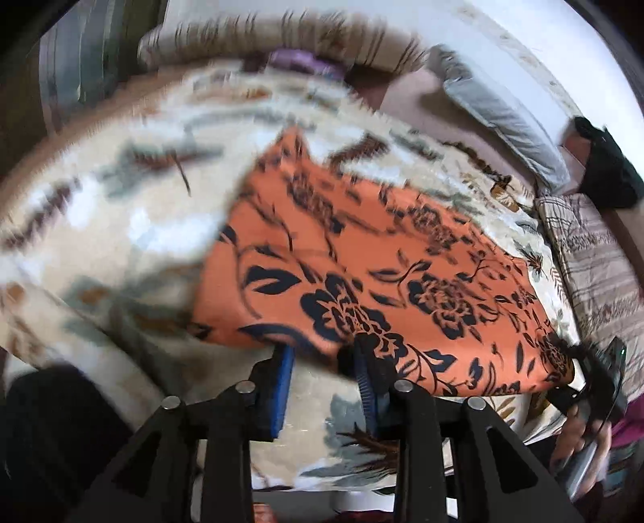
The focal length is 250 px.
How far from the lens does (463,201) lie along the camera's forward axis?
43.0 cm

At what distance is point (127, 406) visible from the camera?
104 millimetres

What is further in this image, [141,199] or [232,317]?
[141,199]

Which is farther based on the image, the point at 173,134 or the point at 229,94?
the point at 229,94

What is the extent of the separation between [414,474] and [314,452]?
13.3cm

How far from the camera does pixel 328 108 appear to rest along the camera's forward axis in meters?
0.46

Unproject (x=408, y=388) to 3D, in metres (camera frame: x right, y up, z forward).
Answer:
(0.030, -0.039, 0.076)

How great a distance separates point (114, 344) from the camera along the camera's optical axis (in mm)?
126

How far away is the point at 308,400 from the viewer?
15.6cm

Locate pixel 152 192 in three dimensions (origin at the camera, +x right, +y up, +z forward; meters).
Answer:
(-0.168, 0.084, 0.193)

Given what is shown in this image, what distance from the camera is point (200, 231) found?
195mm

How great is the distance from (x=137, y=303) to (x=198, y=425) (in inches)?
5.03

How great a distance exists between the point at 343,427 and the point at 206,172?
0.911 ft

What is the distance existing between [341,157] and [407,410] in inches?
14.32

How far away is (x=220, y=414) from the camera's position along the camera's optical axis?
6.3cm

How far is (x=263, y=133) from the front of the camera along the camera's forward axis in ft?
1.04

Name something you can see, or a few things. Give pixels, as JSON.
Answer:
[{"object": "orange cloth", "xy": [362, 266]}]
